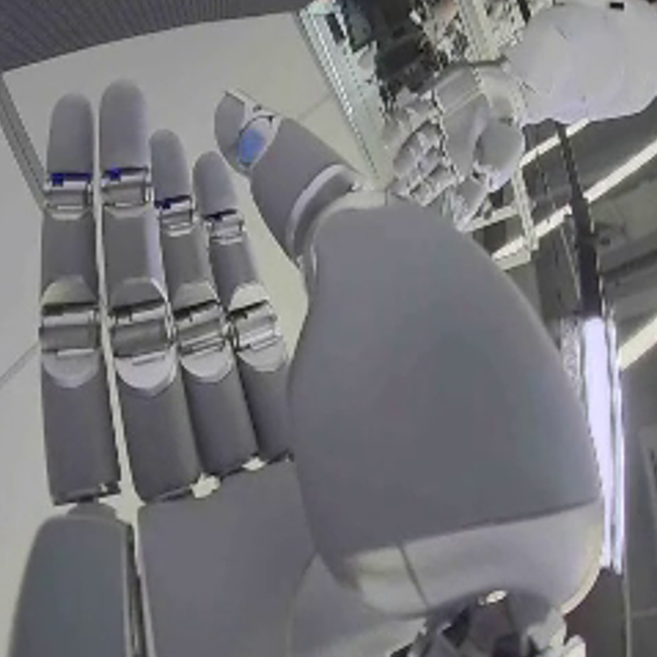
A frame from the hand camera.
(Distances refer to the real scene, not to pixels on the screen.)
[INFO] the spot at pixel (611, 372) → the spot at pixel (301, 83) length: 108.0 cm
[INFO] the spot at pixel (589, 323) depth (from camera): 61.6 cm
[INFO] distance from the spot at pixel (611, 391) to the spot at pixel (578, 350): 9.0 cm
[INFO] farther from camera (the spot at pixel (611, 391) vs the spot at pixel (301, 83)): the spot at pixel (301, 83)
